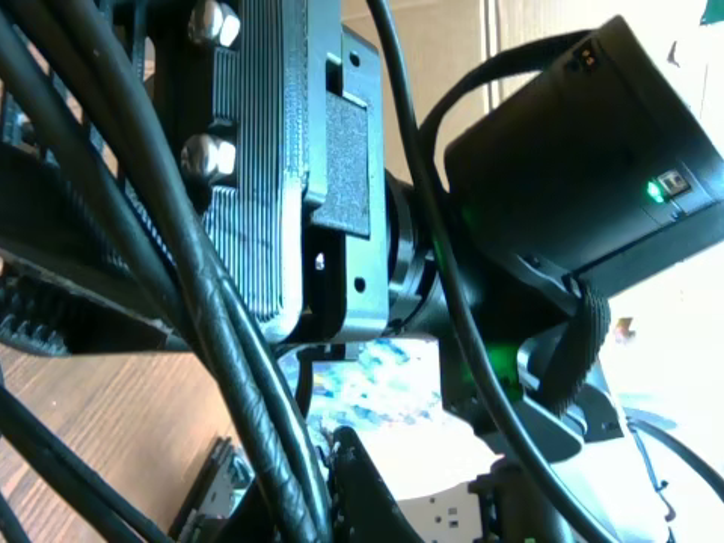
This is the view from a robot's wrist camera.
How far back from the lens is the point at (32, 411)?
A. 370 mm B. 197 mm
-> A.
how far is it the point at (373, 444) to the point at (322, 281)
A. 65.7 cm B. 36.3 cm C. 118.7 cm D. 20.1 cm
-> C.
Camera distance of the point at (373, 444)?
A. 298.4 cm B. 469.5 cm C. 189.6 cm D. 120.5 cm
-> D.
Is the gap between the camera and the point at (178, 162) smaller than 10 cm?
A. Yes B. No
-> A.
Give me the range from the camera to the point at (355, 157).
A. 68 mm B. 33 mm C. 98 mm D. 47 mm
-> C.
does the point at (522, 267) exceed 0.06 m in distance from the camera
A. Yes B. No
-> A.
